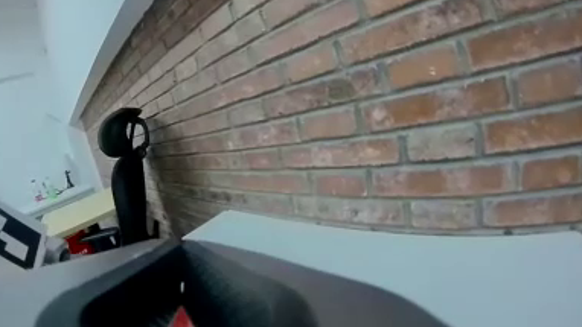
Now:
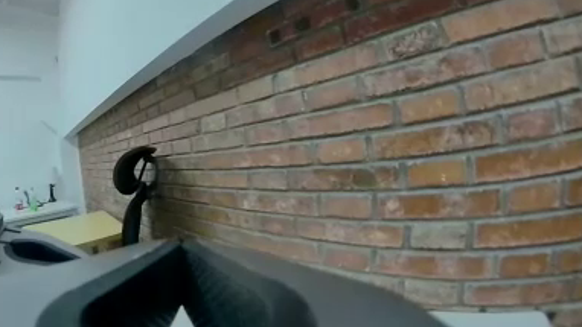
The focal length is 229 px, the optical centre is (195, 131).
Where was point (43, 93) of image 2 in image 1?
[39, 86]
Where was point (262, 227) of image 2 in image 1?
[250, 165]
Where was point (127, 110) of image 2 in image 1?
[113, 80]
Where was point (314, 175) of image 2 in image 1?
[288, 98]
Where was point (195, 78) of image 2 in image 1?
[162, 29]
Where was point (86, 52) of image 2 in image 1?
[65, 34]
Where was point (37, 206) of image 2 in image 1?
[56, 194]
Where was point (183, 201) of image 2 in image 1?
[177, 156]
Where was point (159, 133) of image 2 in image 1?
[144, 94]
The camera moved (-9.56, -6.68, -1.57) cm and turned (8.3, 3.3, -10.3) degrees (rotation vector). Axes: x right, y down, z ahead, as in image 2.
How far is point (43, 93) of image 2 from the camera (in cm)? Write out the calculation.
Match in image 1: (39, 86)
Lens distortion: too large to triangulate
Estimated depth: about 204.9 cm
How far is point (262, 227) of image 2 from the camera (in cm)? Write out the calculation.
Match in image 1: (250, 165)
Lens distortion: too large to triangulate
Estimated depth: about 56.7 cm
